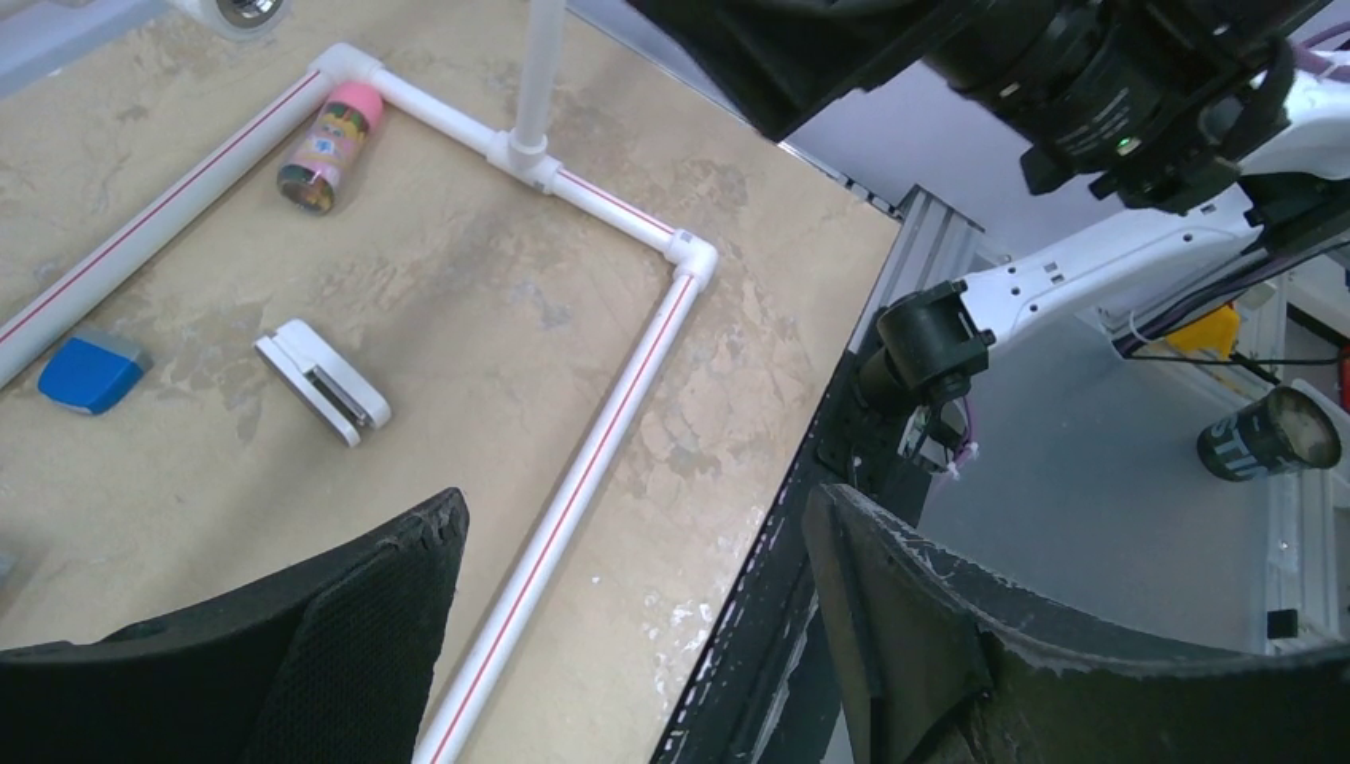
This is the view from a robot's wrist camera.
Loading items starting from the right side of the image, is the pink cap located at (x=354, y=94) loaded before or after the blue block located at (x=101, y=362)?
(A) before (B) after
(A)
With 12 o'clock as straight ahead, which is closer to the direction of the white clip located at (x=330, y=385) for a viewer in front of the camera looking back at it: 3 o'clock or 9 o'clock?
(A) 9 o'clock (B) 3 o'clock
(B)
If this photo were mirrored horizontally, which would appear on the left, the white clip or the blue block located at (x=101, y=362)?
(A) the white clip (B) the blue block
(A)
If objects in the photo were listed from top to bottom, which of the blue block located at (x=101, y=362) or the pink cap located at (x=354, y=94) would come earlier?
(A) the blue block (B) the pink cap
(B)
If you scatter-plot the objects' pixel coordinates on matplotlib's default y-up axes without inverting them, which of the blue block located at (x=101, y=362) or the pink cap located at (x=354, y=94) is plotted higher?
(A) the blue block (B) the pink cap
(A)
